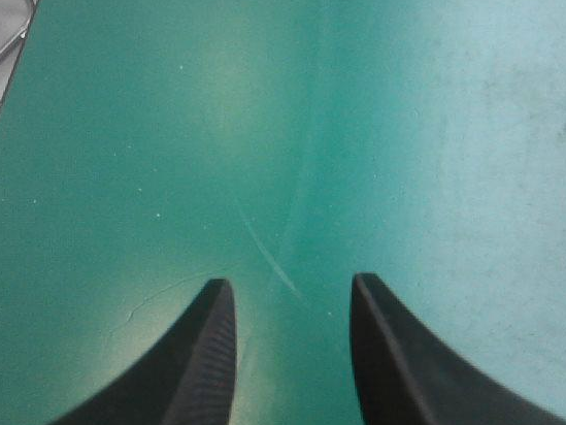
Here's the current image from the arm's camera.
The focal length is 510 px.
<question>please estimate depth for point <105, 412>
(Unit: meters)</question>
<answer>Seen from the camera, point <105, 412> lies at a depth of 0.071 meters.</answer>
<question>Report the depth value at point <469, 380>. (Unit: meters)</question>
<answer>Seen from the camera, point <469, 380> lies at a depth of 0.076 meters.</answer>
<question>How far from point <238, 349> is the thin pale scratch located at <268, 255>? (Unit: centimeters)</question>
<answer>A straight line from the thin pale scratch located at <268, 255> to point <238, 349> would be 4.7 centimeters long.</answer>
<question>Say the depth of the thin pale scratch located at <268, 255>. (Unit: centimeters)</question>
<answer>The thin pale scratch located at <268, 255> sits 26.0 centimeters from the camera.</answer>
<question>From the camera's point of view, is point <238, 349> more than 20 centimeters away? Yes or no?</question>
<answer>yes</answer>
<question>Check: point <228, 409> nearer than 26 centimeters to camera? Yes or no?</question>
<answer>yes</answer>
